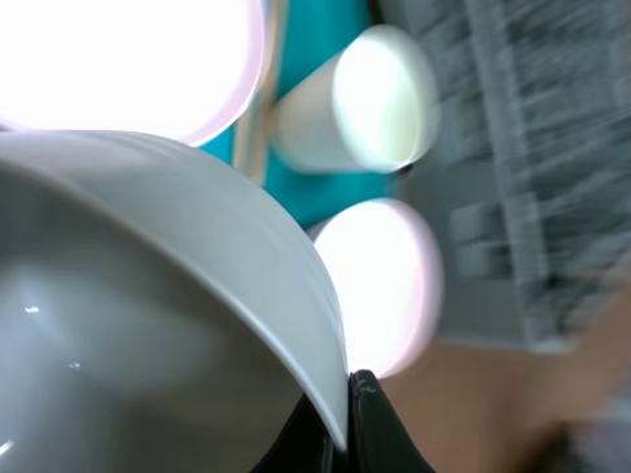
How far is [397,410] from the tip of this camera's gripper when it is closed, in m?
0.29

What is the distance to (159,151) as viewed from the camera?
9.0cm

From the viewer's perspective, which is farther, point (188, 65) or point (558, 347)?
point (558, 347)

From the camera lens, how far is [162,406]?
14.1 centimetres

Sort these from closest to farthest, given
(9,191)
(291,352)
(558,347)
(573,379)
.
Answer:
1. (291,352)
2. (9,191)
3. (558,347)
4. (573,379)

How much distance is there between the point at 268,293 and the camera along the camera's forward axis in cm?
7.3

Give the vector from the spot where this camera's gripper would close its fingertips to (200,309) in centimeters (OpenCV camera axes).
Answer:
(-4.2, -1.1, 4.4)

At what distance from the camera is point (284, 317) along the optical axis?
0.07m

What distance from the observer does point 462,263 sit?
0.36 m

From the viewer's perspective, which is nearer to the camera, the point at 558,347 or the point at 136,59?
the point at 136,59

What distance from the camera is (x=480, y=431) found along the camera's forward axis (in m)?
0.42

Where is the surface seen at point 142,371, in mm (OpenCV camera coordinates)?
(-55, 43, 141)

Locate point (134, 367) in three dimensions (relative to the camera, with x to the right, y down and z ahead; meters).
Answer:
(-0.058, 0.042, 0.140)

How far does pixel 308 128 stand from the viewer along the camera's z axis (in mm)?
264

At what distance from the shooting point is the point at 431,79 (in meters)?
0.33

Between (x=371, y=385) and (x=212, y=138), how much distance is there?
0.679ft

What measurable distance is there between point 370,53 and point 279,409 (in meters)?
0.19

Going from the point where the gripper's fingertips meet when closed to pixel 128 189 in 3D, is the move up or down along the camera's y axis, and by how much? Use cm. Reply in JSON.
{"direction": "up", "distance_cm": 4.1}

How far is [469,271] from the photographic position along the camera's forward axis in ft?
1.17

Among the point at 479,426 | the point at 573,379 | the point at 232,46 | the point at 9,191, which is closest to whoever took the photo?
the point at 9,191

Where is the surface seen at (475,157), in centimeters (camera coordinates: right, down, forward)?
(12.4, -6.2, 32.4)

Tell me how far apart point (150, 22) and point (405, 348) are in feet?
0.87

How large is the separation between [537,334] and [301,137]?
0.775 ft

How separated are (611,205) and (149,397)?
0.58 m

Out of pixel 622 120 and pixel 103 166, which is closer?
pixel 103 166

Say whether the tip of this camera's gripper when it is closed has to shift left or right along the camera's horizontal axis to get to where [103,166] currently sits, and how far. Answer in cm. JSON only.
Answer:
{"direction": "left", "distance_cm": 4.1}

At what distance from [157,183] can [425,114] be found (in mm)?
222
